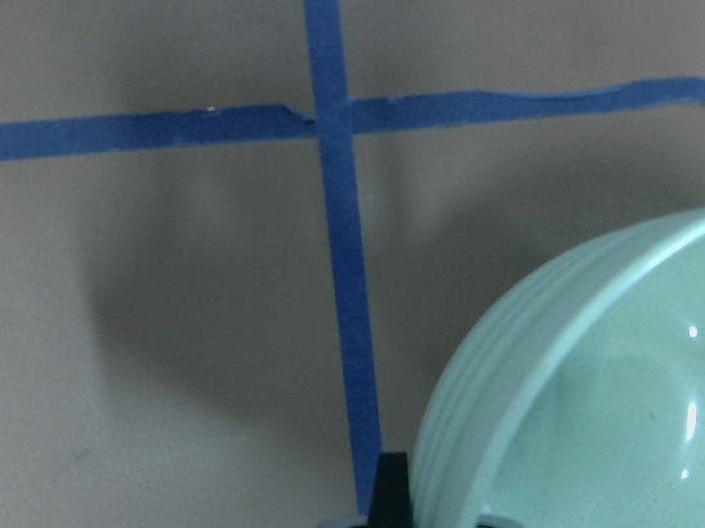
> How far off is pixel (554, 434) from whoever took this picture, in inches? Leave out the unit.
6.5
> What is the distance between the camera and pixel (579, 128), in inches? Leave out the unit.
7.4
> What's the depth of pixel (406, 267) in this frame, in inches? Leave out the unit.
7.2
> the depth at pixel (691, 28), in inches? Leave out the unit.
7.5
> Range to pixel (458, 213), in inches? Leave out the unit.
7.3
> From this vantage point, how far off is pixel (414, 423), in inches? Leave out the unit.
7.4
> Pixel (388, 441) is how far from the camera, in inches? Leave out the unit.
7.4
